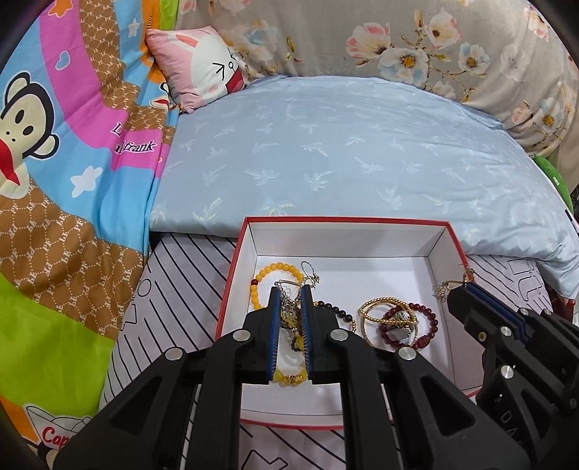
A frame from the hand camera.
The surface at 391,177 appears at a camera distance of 12 in.
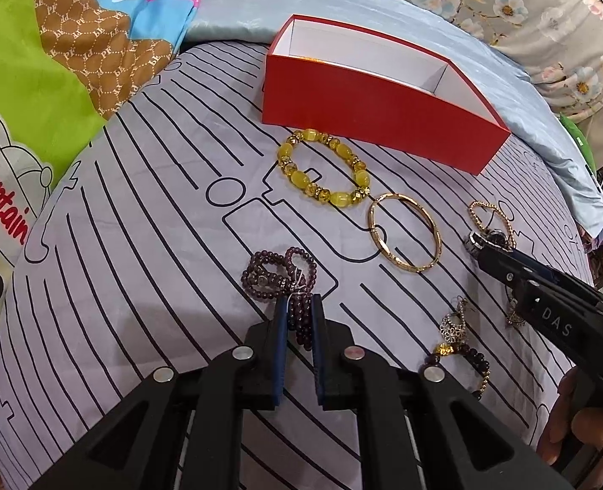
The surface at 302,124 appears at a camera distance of 8 in.
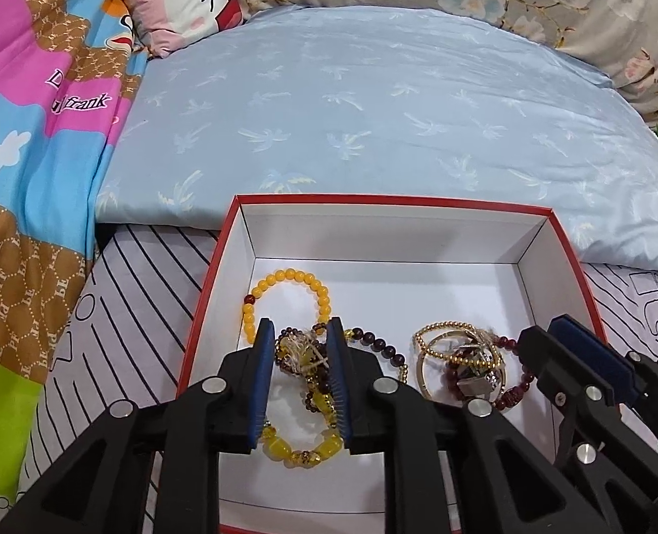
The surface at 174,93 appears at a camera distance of 13 in.
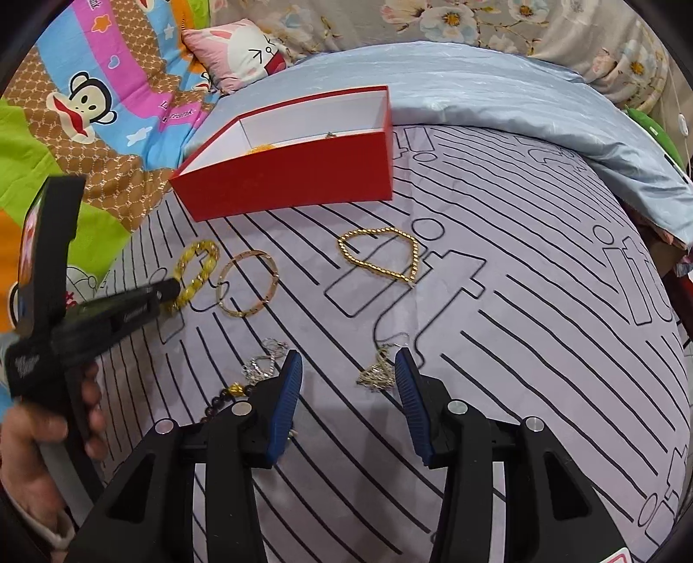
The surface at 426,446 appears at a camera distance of 3 in.
